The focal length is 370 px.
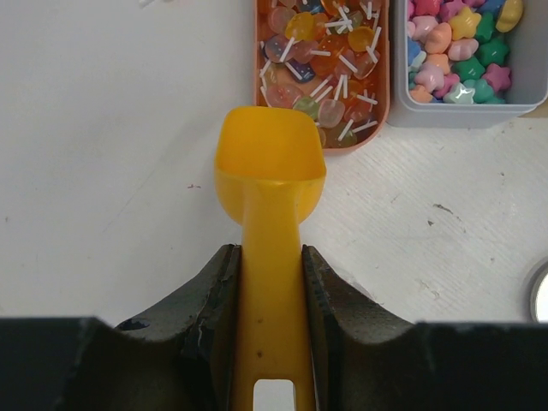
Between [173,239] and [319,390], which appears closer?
[319,390]

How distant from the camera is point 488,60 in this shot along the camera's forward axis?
29.7cm

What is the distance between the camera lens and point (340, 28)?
0.27 metres

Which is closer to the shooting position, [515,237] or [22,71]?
[515,237]

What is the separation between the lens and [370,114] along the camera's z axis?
0.29m

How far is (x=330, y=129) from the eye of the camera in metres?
0.29

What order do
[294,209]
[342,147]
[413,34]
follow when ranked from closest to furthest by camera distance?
[294,209]
[342,147]
[413,34]

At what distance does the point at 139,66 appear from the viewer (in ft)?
1.08

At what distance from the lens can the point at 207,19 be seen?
326 millimetres

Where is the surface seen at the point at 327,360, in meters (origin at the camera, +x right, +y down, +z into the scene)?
(0.010, 0.029, 0.069)

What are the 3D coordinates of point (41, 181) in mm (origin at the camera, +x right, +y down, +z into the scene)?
(-212, -21, 338)

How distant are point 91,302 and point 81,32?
243mm

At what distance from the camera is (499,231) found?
308 millimetres

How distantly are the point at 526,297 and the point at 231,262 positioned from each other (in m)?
0.30

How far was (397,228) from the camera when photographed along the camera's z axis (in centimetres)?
31.5

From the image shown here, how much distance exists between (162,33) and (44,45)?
111mm

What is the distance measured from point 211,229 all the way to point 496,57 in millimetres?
274
